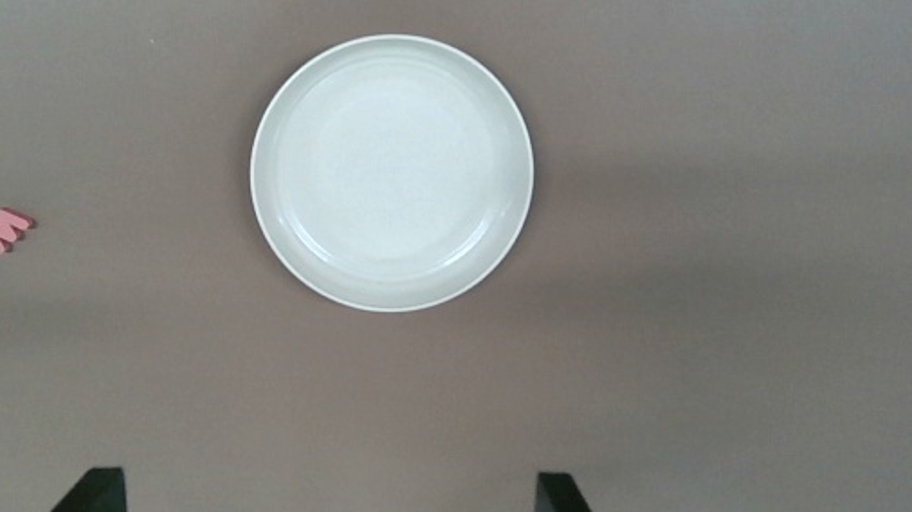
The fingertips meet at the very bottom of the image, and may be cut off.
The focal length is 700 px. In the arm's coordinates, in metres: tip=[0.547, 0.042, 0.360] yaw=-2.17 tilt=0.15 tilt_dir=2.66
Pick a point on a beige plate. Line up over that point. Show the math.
Beige plate: pixel (393, 173)
Going straight down, the gripper lands at: (354, 189)
Gap right in the picture ≈ 0.029 m
Gap up in the picture ≈ 0.011 m
Picture right, in the arm's axes = (cos(yaw), sin(yaw)) = (cos(-2.17), sin(-2.17)) = (-0.564, -0.826)
Picture up, in the arm's axes = (-sin(yaw), cos(yaw)) = (0.826, -0.564)
Move = gap right × picture right + gap up × picture up = 0.029 × (-0.564, -0.826) + 0.011 × (0.826, -0.564) = (-0.007, -0.030) m
Target = tip + move = (0.547, 0.042) + (-0.007, -0.030) = (0.540, 0.012) m
Length of the move = √((-0.007)² + (-0.030)²) = 0.031 m
Lined up already (within 0.02 m)? 0.031 ≥ 0.02, so no
